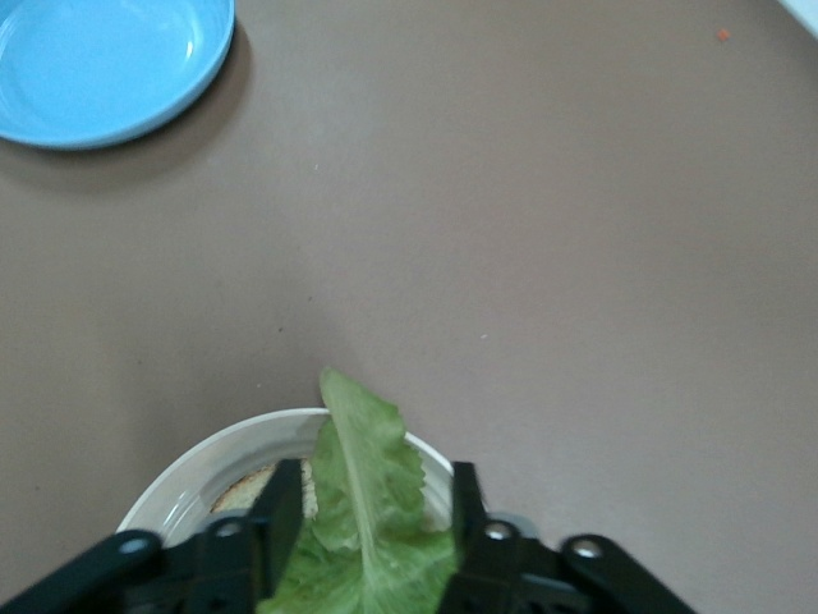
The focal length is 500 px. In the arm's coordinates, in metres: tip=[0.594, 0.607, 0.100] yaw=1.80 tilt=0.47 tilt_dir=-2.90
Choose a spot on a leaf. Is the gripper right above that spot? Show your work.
Leaf: pixel (364, 475)
Going straight down, the gripper lands at: (389, 489)
Gap right in the image ≈ -0.011 m
Gap up in the image ≈ 0.007 m
Image right, in the arm's axes = (cos(yaw), sin(yaw)) = (cos(1.80), sin(1.80)) = (-0.227, 0.974)
Image up, in the arm's axes = (-sin(yaw), cos(yaw)) = (-0.974, -0.227)
Move = gap right · image right + gap up · image up = -0.011 · (-0.227, 0.974) + 0.007 · (-0.974, -0.227) = (-0.004, -0.012) m
Target = tip + move = (0.594, 0.607) + (-0.004, -0.012) = (0.590, 0.595) m
Length of the move = √((-0.004)² + (-0.012)²) = 0.013 m
Lined up (within 0.02 m)? 0.013 < 0.02, so yes
